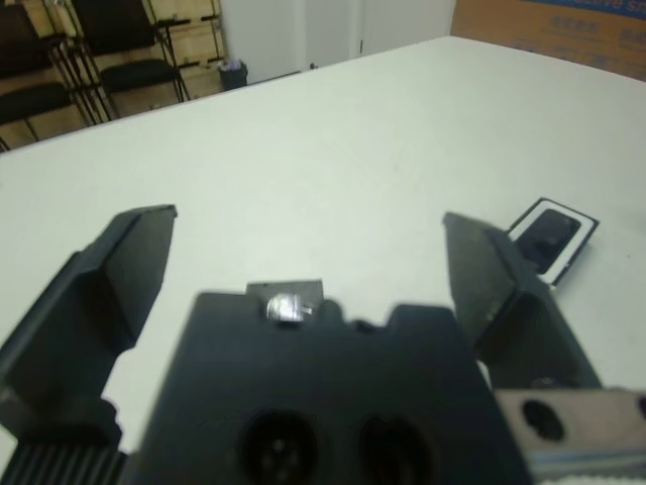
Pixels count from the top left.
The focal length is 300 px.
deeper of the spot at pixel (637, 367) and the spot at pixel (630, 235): the spot at pixel (630, 235)
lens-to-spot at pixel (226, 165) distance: 37.8 centimeters
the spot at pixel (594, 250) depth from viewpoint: 25.3 centimeters
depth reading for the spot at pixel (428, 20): 196.6 centimeters
